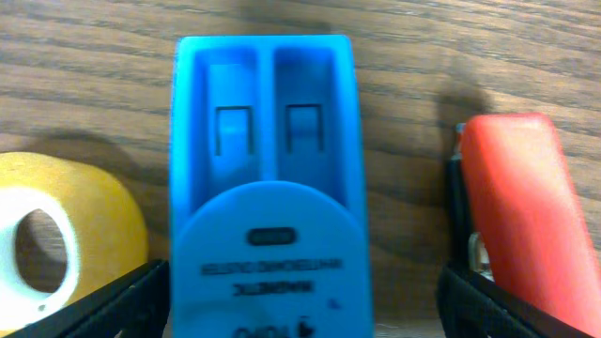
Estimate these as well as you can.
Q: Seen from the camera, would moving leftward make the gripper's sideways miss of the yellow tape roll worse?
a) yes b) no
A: b
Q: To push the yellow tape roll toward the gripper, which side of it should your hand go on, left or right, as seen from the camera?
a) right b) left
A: b
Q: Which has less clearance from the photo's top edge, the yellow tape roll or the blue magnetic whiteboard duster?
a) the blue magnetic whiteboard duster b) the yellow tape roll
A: b
